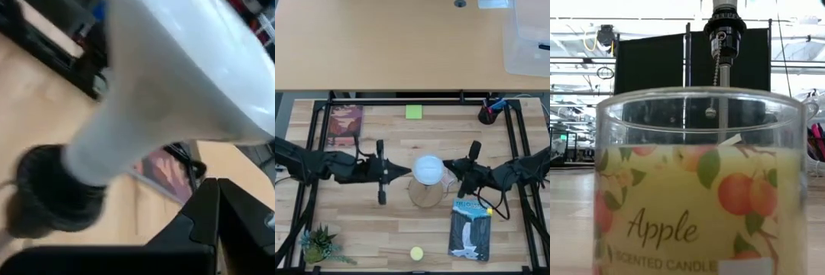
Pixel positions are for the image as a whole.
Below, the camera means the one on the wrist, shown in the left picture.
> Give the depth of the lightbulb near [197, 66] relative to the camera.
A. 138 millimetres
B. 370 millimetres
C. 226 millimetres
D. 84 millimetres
D
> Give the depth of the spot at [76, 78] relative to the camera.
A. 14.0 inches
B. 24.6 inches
B
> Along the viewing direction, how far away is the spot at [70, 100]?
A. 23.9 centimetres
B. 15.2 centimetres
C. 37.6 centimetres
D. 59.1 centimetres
D
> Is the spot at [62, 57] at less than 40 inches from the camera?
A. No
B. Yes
B
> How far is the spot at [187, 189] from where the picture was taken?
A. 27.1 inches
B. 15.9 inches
A
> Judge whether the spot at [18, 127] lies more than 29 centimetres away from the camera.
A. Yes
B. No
A
